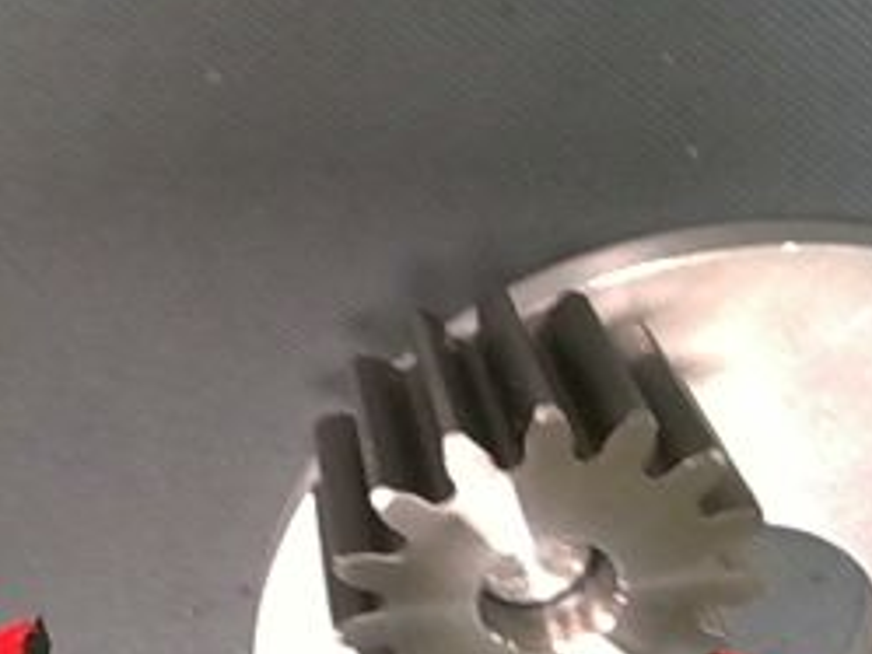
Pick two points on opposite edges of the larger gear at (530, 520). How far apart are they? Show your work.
True size ~ 4.8 cm
Opposite edges: (335, 614), (711, 435)
Size in the image = sqrt((711 - 335)**2 + (614 - 435)**2) = 416 px
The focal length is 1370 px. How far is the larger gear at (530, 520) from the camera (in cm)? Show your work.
Depth = focal length * true size / size in the image = 1370 * 4.8 / 416 = 15.8 cm
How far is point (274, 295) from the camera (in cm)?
18.4
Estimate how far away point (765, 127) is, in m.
0.173
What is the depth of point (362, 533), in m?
0.161
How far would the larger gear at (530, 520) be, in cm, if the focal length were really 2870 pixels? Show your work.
Depth = focal length * true size / size in the image = 2870 * 4.8 / 416 = 33.1 cm
